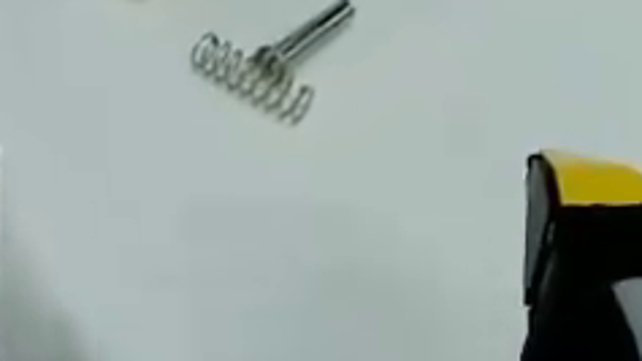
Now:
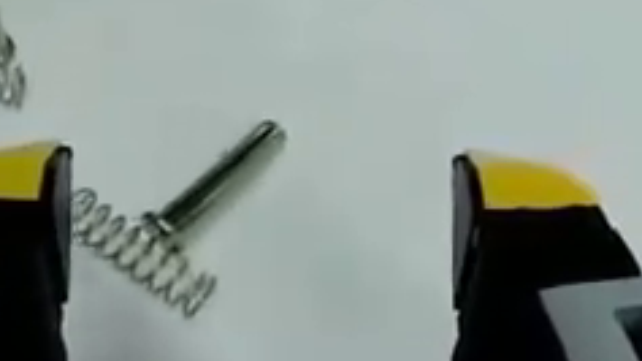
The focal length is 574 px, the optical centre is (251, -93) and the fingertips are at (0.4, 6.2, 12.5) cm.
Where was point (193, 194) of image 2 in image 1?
[297, 37]
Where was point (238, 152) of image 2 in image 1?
[323, 16]
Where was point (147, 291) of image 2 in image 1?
[260, 109]
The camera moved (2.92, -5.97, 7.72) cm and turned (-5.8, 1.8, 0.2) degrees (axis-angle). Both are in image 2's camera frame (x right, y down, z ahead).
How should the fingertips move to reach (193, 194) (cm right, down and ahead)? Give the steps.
Match in image 1: (297, 37)
Lens distortion: too large to triangulate
Depth: about 16.7 cm
Right of the camera: about -1.8 cm
Down from the camera: about 9.2 cm
From the fingertips = (right, down, depth) - fingertips = (-1.8, 9.2, 16.7) - (0.4, 6.2, 12.5) = (-2.2, 3.0, 4.2) cm
Between the fingers? no
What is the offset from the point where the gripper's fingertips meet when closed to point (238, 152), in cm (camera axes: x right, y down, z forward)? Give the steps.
Match in image 1: (323, 16)
Lens distortion: significant, but it mostly cancels in the depth
Corrected for the turn = (323, 16) rotated by (5.8, -1.8, -0.2) degrees = (304, -44)
Shift in y = -44 - 152 = -196 px
Pixels from centre = -44 - (-93) = 49 px
Depth = (focal length * move down - pixels from centre * move ahead) / shift = (574 * (-5.97) - 49 * 7.72) / (-196) = (-3426.78 - 378.28) / (-196) = -3805.06 / (-196) = 19.4 cm
Right of the camera: about -0.5 cm
Down from the camera: about 8.8 cm
From the fingertips = (right, down, depth) - fingertips = (-0.5, 8.8, 19.4) - (0.4, 6.2, 12.5) = (-0.9, 2.6, 6.9) cm
Between the fingers? no
